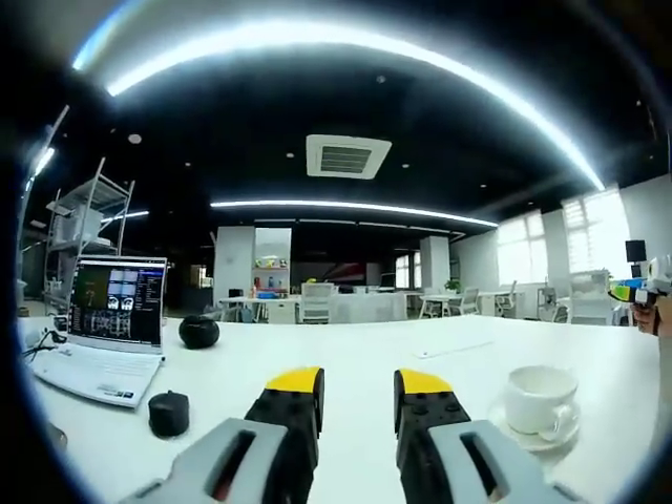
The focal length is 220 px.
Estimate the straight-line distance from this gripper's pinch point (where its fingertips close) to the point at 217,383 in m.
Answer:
0.363

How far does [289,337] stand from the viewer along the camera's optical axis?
0.769m

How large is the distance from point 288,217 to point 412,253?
327.6 centimetres

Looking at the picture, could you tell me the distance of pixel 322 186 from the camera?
338.6 cm

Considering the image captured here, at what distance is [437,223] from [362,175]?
116.41 inches

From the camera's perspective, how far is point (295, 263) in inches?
198.18

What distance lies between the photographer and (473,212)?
4.213 m

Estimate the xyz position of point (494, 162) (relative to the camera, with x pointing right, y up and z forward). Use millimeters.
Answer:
(1980, 1451, 2369)

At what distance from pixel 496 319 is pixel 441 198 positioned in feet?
10.757

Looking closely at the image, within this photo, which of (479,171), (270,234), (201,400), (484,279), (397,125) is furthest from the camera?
(484,279)

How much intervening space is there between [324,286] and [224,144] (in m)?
2.373

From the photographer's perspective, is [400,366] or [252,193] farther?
[252,193]

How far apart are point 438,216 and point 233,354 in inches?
192.11

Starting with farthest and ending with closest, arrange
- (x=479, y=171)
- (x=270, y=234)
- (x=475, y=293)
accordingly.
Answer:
(x=270, y=234) → (x=475, y=293) → (x=479, y=171)

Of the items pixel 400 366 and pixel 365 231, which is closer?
pixel 400 366

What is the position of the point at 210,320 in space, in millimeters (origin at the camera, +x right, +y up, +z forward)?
(-443, -171, 578)

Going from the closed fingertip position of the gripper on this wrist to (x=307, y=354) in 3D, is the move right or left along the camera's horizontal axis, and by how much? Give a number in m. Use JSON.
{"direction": "left", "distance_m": 0.122}

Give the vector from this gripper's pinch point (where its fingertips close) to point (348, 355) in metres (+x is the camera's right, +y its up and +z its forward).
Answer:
(-0.008, -0.197, 0.457)

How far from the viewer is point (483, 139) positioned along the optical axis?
6.445ft

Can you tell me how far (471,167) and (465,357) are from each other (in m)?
3.035

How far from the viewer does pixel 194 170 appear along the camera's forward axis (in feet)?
7.979

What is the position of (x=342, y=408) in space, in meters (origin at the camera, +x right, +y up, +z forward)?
(-0.014, -0.219, 0.290)

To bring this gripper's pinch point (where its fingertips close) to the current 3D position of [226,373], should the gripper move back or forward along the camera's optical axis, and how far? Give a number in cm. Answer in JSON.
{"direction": "forward", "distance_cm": 25.2}

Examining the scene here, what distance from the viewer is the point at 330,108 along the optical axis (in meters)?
1.763

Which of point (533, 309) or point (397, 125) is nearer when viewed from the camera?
point (397, 125)

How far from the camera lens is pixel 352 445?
7.76 inches

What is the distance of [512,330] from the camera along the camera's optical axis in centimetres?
69.0
